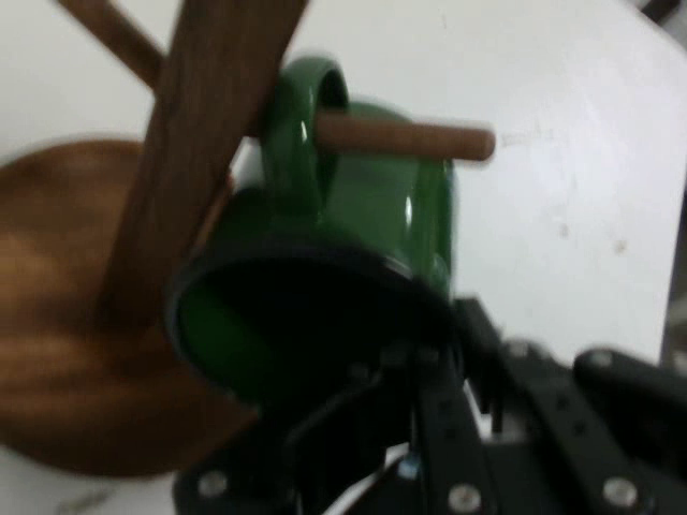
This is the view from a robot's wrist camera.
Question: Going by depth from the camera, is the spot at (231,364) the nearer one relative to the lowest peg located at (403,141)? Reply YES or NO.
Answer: NO.

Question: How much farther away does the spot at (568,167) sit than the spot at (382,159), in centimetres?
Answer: ~27.3 cm.

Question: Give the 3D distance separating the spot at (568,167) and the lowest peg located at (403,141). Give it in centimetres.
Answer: ~33.4 cm.

